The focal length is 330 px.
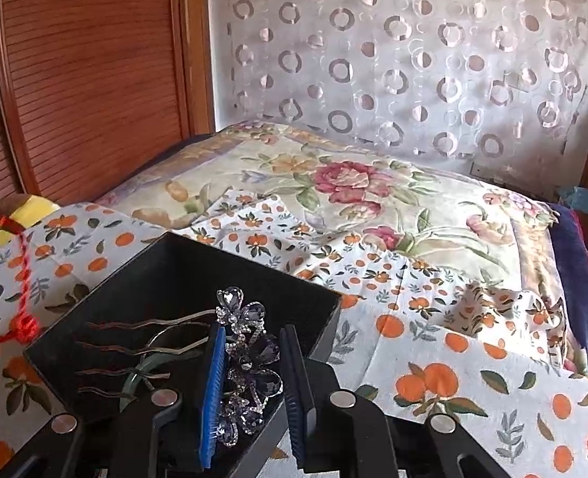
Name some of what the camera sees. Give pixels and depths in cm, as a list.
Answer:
- wooden headboard panel [40,54]: 57.2 cm
- black open box [180,279]: 22.2 cm
- purple jewelled hair comb [249,364]: 11.5 cm

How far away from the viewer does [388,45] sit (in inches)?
62.03

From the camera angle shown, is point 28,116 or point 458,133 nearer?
point 28,116

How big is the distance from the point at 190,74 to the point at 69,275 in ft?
3.791

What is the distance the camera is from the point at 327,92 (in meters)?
1.874

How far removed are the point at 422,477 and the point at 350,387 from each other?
0.435 feet

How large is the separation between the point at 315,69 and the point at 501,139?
1.179 m

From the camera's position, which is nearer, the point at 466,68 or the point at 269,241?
the point at 269,241

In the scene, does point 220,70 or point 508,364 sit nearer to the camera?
point 508,364

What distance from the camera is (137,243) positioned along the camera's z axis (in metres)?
0.294

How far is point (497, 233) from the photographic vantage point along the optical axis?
83.8cm

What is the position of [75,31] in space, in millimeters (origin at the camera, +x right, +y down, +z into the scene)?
(-593, -608, 643)

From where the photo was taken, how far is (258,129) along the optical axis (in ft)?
4.271

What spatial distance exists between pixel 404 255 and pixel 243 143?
742 mm

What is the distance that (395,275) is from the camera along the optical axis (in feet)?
2.220

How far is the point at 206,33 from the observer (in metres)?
1.845

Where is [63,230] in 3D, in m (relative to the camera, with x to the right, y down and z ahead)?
(-0.262, -0.012, 0.312)

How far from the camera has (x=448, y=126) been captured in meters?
1.693
